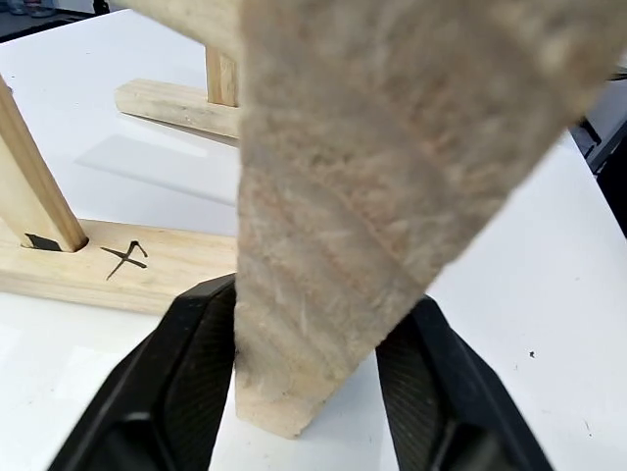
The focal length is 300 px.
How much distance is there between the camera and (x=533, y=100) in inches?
1.35

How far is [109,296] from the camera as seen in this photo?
13.9cm

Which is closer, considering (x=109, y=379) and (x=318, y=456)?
(x=109, y=379)

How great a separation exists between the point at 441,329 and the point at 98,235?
0.536 ft

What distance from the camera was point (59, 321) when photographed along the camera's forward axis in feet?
0.463

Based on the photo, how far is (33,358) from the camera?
12.9cm

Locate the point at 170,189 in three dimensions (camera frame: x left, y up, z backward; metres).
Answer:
(0.101, 0.048, -0.211)

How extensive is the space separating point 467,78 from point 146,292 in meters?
0.142

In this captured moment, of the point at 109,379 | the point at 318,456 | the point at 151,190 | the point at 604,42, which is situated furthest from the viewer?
the point at 151,190

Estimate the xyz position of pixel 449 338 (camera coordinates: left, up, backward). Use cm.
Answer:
(-2.9, -1.7, -6.3)

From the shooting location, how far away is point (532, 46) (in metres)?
0.032

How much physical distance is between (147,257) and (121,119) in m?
0.198

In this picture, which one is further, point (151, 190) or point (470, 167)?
point (151, 190)

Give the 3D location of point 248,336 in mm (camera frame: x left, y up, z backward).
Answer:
(15, -19, -71)

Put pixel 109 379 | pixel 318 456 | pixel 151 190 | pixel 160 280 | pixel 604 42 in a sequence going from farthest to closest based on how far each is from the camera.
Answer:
pixel 151 190
pixel 160 280
pixel 318 456
pixel 109 379
pixel 604 42

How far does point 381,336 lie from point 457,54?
49 mm

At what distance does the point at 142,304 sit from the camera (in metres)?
0.139

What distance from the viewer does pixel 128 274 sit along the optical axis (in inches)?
5.46

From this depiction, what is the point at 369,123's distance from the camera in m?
0.040

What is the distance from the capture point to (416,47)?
0.112ft

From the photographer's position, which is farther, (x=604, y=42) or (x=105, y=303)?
(x=105, y=303)

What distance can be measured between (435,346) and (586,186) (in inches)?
12.36

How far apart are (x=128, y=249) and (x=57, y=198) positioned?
3.5cm
